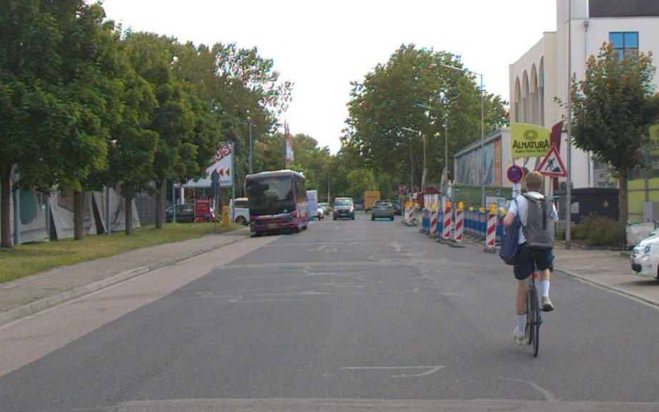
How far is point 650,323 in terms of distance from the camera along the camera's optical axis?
15.6 meters

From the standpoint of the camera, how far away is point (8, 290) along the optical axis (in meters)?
23.9

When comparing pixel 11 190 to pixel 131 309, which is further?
pixel 11 190

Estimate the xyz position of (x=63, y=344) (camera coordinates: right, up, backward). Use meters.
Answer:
(-3.30, -1.64, -14.58)

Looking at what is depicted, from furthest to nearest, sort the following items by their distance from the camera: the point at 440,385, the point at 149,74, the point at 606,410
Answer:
the point at 149,74
the point at 440,385
the point at 606,410

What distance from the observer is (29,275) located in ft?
91.7

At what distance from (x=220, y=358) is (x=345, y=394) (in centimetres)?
274

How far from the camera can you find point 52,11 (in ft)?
116

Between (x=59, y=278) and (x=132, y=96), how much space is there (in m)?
18.0

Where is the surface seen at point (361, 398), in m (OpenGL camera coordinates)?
(0.27, -1.49, -9.44)

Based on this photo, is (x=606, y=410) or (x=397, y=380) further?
(x=397, y=380)

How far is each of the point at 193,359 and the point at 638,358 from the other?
181 inches

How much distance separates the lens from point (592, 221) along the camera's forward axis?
42.3 meters

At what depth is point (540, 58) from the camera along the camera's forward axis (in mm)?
78053

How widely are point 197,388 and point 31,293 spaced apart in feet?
45.7

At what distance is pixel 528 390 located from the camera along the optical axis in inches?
392

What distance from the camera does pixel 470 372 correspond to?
10.8 metres

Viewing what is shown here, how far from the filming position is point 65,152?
34.4 meters

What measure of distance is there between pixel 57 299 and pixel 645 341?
39.3 ft

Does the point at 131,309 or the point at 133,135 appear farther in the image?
the point at 133,135

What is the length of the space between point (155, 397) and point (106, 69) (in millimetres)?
27824

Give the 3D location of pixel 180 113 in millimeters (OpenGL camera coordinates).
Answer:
(-6734, 3984, -52750)

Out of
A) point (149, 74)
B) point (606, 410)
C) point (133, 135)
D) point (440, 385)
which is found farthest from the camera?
point (149, 74)
